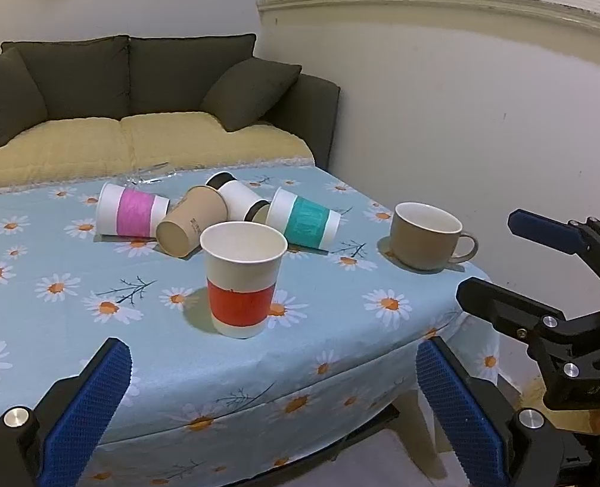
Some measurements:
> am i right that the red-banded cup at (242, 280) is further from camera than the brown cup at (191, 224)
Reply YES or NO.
NO
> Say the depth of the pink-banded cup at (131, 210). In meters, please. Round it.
The camera is 0.43 m from the pink-banded cup at (131, 210).
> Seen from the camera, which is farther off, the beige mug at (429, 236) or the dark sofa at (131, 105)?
I'd go with the dark sofa.
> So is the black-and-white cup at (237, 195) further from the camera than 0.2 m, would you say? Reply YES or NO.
YES
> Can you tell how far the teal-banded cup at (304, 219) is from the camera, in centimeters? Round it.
The depth is 47 cm.
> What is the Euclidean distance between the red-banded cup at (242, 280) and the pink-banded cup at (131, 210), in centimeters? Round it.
I'd say 22 cm.
